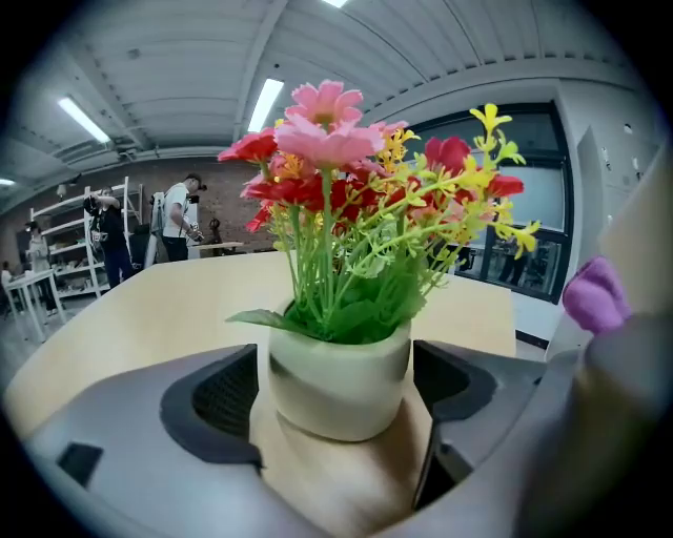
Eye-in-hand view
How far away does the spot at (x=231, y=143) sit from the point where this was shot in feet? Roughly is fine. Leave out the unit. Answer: 8
